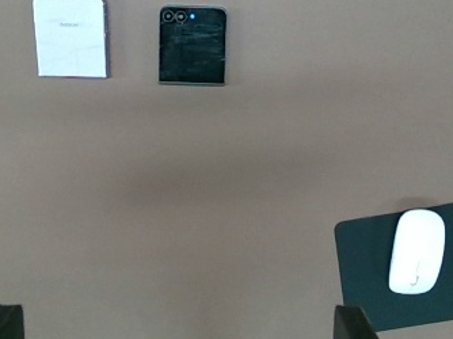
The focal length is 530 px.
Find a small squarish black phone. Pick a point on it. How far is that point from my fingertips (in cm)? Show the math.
Where the fingertips would meet: pixel (180, 318), depth ~ 16.4 cm
Small squarish black phone: pixel (191, 31), depth ~ 56.2 cm
Forward = object depth - fingertip depth = 56.2 - 16.4 = 39.8 cm
Right of the fingertips ~ -1.2 cm
Down from the fingertips ~ -15.6 cm
Total distance = sqrt(forward**2 + right**2 + down**2) = sqrt(39.8**2 + (-1.2)**2 + (-15.6)**2) = 42.8 cm
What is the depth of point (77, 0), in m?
0.542
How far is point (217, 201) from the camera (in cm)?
61.7
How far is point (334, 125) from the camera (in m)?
0.593
